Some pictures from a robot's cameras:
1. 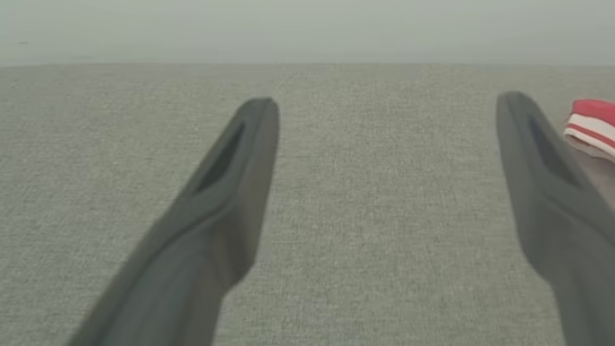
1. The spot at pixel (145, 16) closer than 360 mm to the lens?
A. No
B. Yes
A
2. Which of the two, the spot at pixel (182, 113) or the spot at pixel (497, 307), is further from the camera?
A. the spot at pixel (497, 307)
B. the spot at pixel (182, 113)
B
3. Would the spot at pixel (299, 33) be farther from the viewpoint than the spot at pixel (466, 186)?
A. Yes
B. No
A
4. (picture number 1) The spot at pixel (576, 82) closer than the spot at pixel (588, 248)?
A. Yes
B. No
B
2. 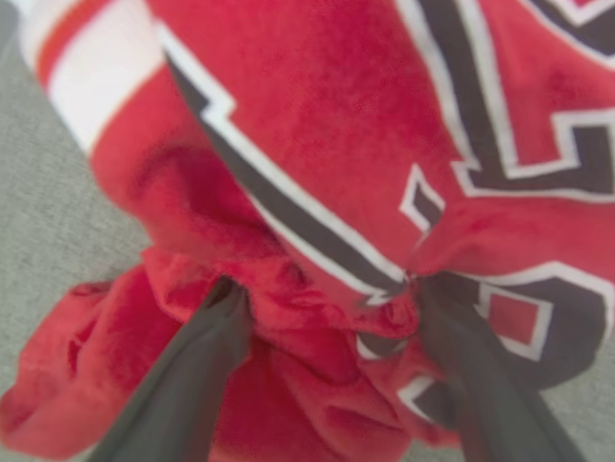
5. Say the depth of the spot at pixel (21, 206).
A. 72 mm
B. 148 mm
B
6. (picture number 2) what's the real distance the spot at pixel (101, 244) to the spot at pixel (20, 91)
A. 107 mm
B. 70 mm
B
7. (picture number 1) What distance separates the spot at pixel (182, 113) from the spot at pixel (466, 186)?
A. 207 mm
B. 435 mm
A
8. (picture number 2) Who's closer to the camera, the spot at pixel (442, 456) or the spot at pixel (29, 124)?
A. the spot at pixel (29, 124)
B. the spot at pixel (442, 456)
B
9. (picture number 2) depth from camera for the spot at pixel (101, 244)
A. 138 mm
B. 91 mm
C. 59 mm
A
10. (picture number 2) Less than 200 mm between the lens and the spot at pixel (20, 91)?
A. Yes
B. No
A
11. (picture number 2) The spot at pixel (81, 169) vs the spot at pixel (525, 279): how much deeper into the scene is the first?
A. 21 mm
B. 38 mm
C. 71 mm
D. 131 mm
C
